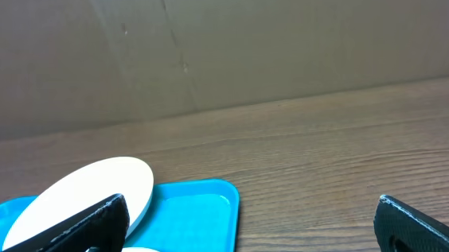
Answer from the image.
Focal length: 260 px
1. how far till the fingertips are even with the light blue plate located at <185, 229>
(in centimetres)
About 16.2 centimetres.
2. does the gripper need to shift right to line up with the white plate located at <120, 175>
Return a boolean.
False
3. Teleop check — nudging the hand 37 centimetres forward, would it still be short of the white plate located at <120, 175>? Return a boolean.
False
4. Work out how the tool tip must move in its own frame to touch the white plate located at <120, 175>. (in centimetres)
Left: 21.0 centimetres, down: 18.9 centimetres, forward: 26.1 centimetres.
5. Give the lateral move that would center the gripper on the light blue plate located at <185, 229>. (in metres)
Left: 0.082 metres.
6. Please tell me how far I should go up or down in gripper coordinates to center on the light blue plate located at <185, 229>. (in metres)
Down: 0.195 metres.
